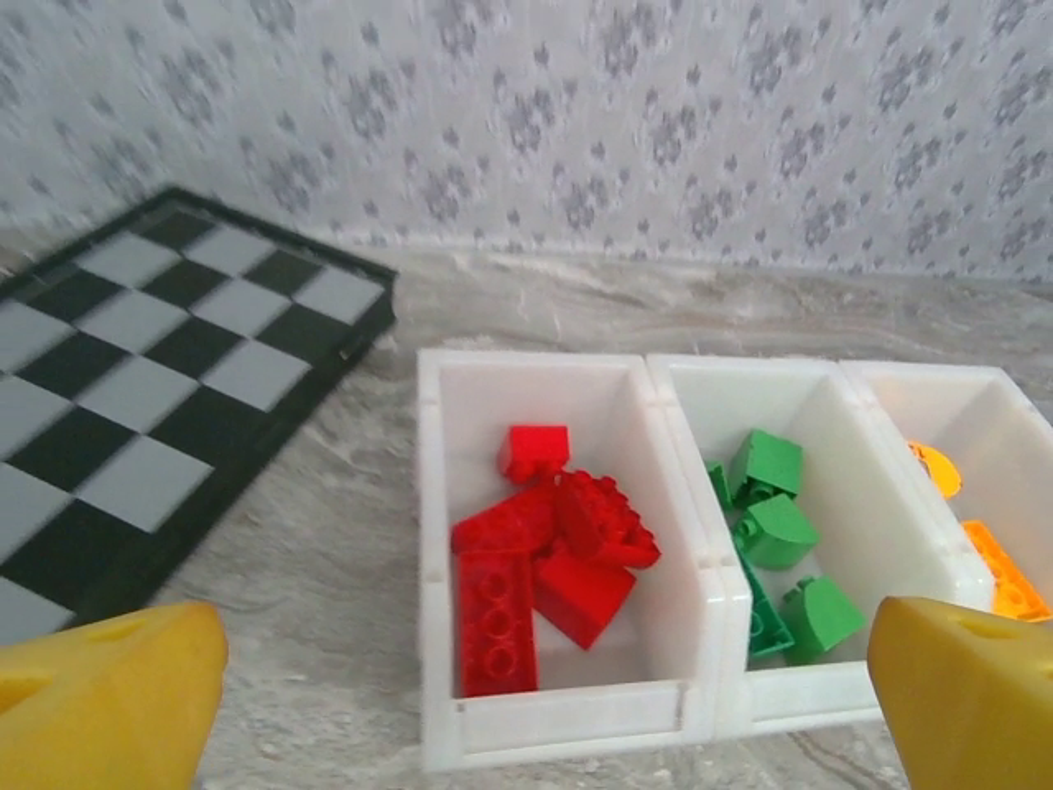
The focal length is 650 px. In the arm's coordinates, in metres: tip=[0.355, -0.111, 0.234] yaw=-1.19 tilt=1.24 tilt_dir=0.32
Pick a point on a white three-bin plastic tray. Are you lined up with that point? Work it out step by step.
White three-bin plastic tray: pixel (436, 496)
Going straight down, the gripper lands: below the picture
Error right in the picture ~ -0.018 m
Error up in the picture ~ 0.121 m
Picture right, in the arm's axes = (cos(yaw), sin(yaw)) = (cos(-1.19), sin(-1.19)) = (0.372, -0.928)
Picture up, in the arm's axes = (-sin(yaw), cos(yaw)) = (0.928, 0.372)
Move = error right * picture right + error up * picture up = -0.018 * (0.372, -0.928) + 0.121 * (0.928, 0.372) = (0.106, 0.062) m
New position = tip + move = (0.355, -0.111) + (0.106, 0.062) = (0.461, -0.049) m
Length of the move = sqrt(0.106**2 + 0.062**2) = 0.123 m
Lined up (within 0.02 m)? 0.123 >= 0.02, so no
